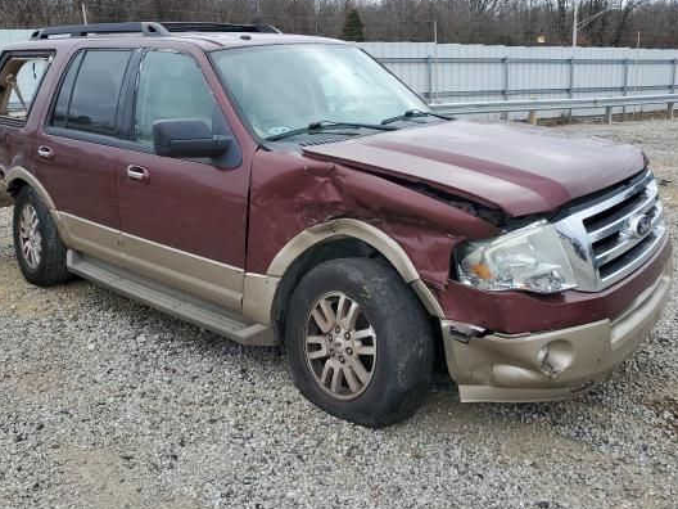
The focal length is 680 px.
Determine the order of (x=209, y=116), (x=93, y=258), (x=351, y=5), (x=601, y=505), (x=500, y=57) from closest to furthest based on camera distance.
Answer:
(x=601, y=505), (x=209, y=116), (x=93, y=258), (x=500, y=57), (x=351, y=5)

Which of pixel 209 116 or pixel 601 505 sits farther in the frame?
pixel 209 116

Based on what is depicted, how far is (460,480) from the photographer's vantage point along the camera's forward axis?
3.01m

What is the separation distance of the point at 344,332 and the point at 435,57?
51.9 ft

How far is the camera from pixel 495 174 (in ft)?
9.98

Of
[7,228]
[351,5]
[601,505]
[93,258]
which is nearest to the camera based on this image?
[601,505]

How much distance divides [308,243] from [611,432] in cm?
172

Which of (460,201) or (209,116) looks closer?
(460,201)

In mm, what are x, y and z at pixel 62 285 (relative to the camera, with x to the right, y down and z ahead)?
(-2266, 257, 5548)

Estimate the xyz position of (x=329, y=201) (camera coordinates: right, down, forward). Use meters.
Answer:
(-0.05, -0.25, 3.25)

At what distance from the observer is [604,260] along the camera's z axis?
3.04m

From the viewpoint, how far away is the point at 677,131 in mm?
16779

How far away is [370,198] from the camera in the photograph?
308 cm

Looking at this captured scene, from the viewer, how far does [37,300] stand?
5.28 metres

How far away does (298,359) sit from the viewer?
352 cm

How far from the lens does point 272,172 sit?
3.44 meters

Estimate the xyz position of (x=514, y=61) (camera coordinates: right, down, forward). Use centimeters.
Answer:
(506, -558, 1967)

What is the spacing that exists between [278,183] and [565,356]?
1573 millimetres

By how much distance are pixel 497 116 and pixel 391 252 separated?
1593 centimetres

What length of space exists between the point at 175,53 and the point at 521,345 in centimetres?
267

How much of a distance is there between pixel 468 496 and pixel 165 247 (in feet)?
7.40

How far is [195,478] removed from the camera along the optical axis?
10.0 ft

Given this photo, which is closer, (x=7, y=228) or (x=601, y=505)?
(x=601, y=505)
